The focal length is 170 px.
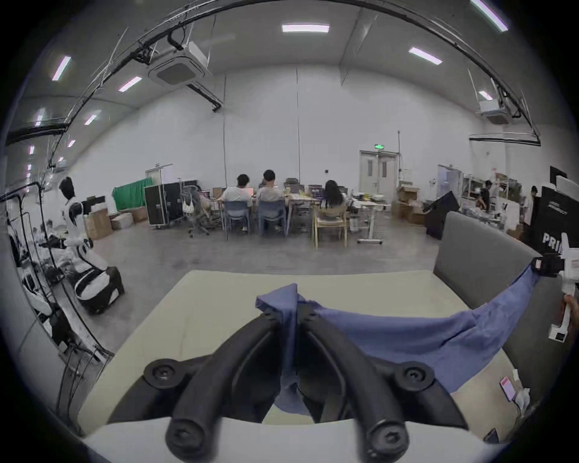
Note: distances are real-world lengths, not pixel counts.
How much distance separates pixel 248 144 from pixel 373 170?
449.6 centimetres

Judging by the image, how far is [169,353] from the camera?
1.705 ft

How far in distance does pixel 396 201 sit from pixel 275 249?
491.0cm

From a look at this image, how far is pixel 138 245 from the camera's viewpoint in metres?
3.040

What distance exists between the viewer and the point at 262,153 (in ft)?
17.585

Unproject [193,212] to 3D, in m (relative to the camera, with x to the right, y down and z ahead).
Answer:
(-2.060, -0.421, 3.278)

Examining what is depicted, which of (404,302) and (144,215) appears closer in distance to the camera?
(404,302)

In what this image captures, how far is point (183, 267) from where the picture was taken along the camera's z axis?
2.230 meters

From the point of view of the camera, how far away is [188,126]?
16.524 ft

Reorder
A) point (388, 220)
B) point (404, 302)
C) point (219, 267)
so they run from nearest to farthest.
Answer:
point (404, 302) < point (219, 267) < point (388, 220)

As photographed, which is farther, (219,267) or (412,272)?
(219,267)

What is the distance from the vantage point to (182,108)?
4770 mm

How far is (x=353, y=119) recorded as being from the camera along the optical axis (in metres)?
4.809

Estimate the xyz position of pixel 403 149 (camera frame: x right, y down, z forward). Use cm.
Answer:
(421.9, -310.1, 498.5)

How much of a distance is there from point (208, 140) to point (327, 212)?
17.423ft

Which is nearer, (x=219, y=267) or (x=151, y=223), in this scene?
(x=219, y=267)

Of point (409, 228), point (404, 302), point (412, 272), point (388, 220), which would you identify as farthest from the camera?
point (388, 220)

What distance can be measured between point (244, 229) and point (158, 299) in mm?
2326

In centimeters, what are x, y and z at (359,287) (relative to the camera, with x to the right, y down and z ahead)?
(45.7, 36.1, 102.8)

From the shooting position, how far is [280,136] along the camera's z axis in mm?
5158

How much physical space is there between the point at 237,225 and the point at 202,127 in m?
4.355

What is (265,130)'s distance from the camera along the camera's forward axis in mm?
5095

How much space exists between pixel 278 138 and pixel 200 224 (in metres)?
3.713
